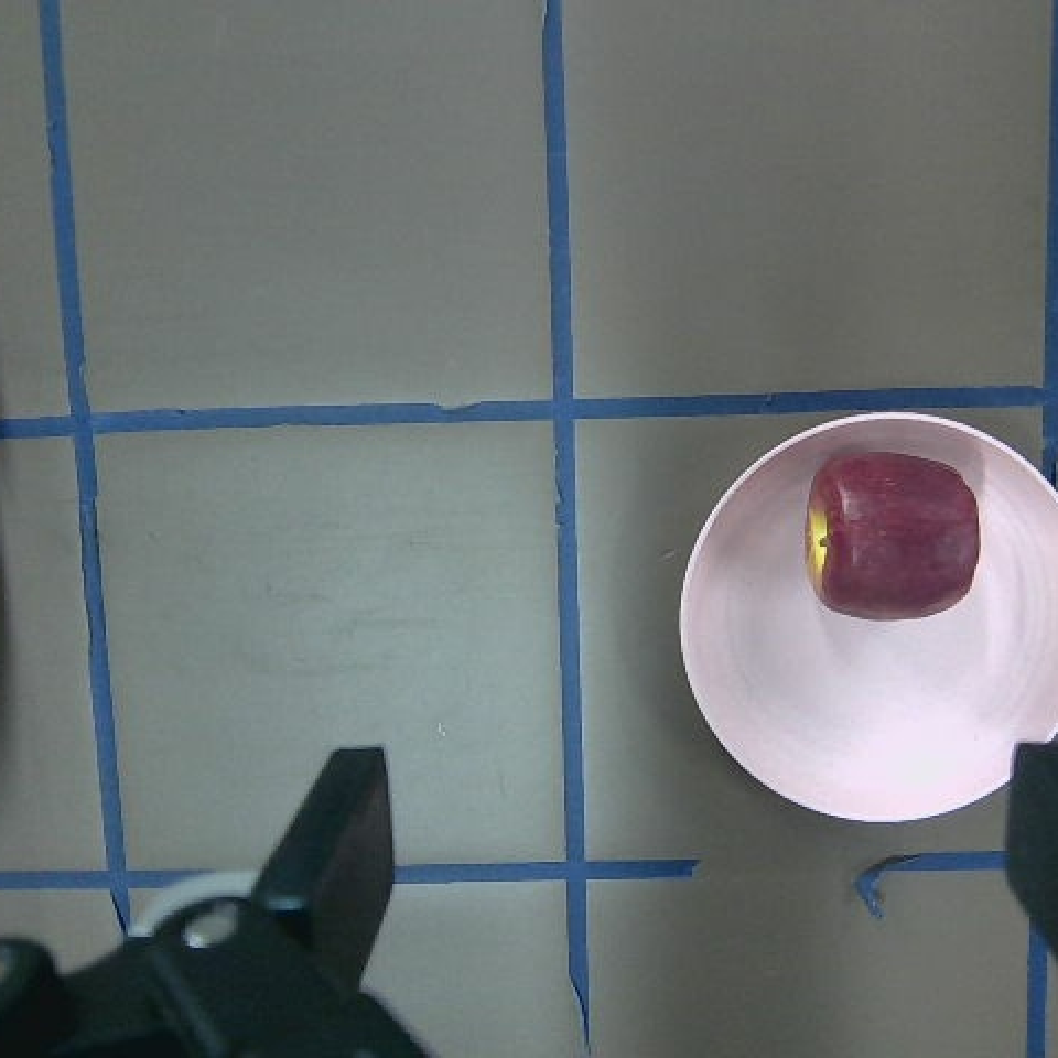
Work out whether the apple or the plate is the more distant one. The plate
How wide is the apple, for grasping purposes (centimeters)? 7.5 cm
